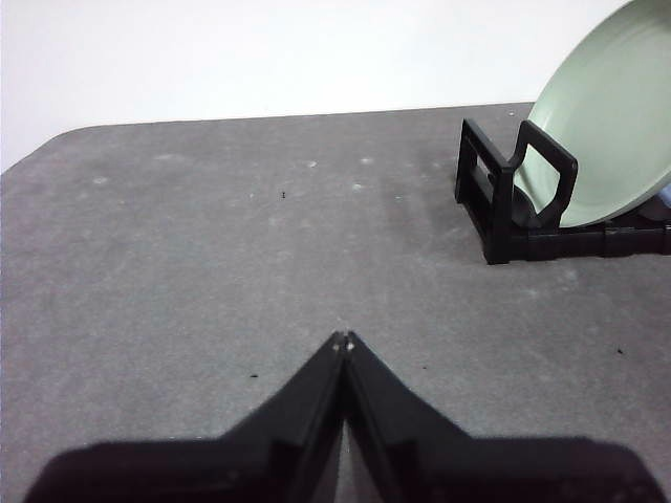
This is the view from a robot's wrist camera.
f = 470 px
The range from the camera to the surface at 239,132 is 66.8cm.
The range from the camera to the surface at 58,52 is 67.3cm.
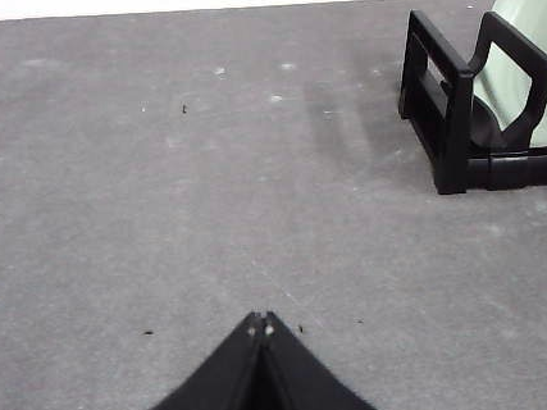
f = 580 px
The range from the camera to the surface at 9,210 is 36.0cm.
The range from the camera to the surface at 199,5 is 71.4cm.
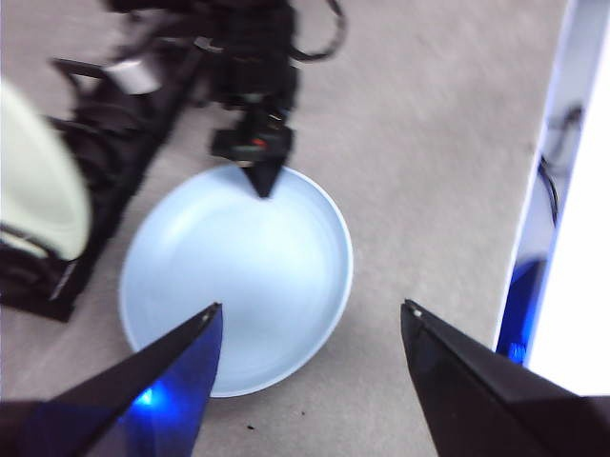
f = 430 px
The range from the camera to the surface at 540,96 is 38.7cm.
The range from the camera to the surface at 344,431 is 31.8cm.
